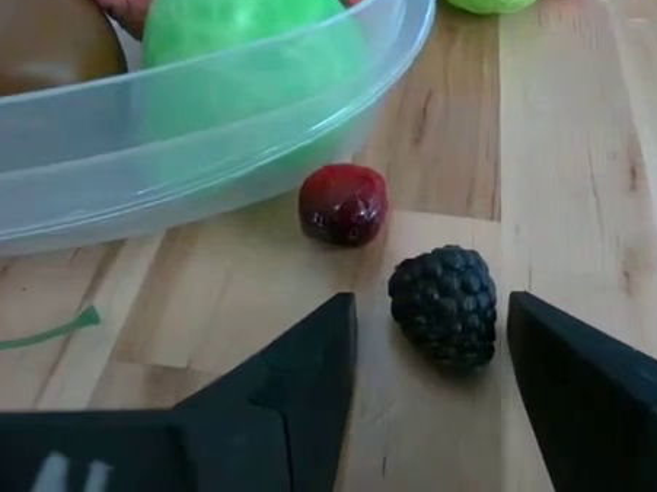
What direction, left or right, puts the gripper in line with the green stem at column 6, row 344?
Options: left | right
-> left
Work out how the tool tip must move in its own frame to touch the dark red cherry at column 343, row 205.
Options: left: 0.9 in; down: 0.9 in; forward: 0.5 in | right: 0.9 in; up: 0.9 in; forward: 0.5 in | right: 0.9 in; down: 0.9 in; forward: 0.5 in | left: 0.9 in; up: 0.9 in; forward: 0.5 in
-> left: 0.9 in; up: 0.9 in; forward: 0.5 in
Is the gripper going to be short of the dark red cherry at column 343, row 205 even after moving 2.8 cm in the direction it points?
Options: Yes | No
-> No
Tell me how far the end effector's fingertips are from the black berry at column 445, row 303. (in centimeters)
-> 1.1 cm.
